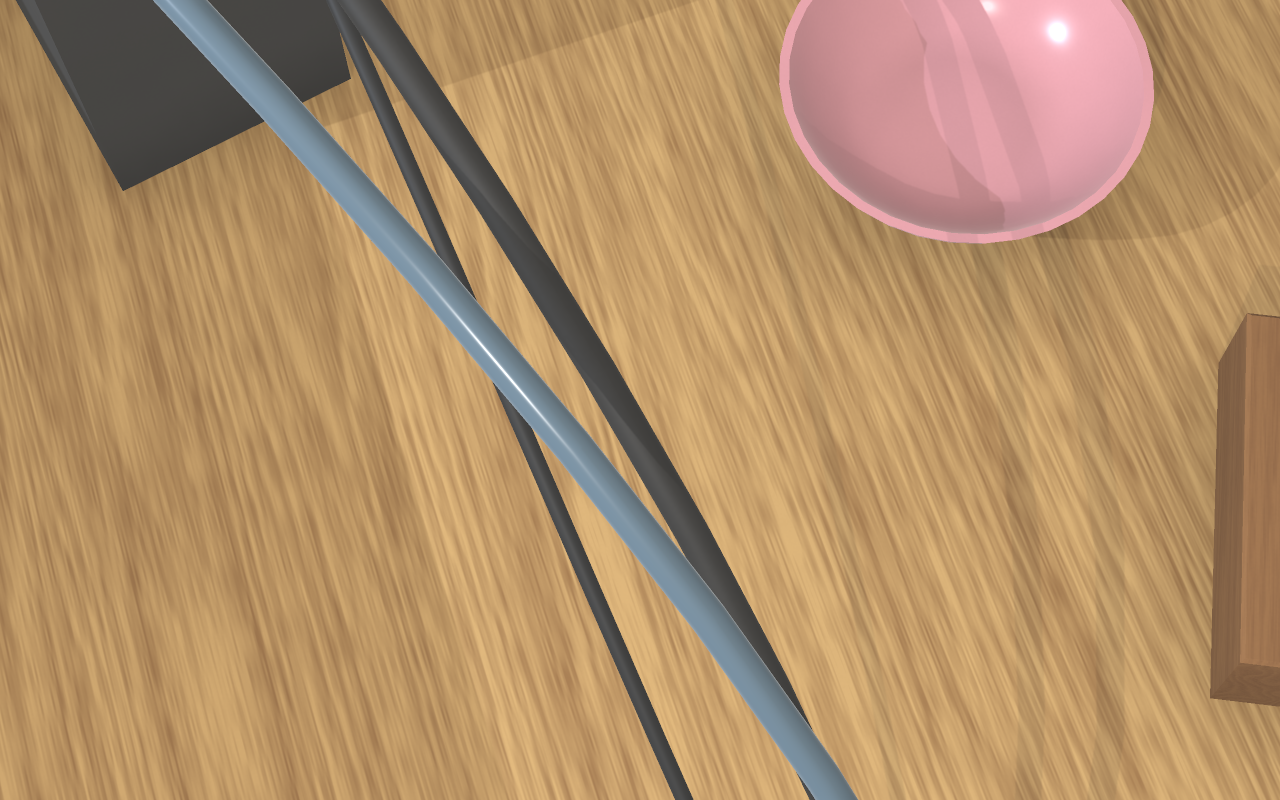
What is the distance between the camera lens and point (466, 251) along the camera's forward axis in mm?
669

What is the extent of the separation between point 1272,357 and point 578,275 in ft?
0.673

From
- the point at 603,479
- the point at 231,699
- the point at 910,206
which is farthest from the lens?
the point at 910,206

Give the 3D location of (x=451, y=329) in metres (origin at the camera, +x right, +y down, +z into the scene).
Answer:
(-0.028, -0.010, 0.320)

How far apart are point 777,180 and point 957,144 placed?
5.7 centimetres

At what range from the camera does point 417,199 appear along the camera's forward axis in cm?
40.6

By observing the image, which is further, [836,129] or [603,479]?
[836,129]

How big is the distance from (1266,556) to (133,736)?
1.035 ft

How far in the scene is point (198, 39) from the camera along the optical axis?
31.7cm

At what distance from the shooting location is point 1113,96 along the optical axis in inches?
26.28

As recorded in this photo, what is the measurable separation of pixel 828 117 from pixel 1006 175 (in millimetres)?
58

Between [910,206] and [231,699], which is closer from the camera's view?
[231,699]

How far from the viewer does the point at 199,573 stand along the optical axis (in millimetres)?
628

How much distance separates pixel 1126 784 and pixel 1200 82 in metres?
0.229

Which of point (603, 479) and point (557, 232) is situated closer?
point (603, 479)

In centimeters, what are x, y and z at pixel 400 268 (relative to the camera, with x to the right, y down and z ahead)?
(-3.5, -1.9, 31.8)

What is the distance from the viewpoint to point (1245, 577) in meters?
0.586

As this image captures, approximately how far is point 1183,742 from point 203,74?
34.3cm

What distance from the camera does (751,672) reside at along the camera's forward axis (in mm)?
335

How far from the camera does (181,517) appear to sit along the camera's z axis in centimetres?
63.5

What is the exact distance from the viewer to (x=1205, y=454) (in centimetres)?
64.0

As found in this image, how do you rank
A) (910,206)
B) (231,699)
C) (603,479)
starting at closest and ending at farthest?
1. (603,479)
2. (231,699)
3. (910,206)

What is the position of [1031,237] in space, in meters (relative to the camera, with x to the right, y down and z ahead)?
(0.120, -0.050, 0.669)
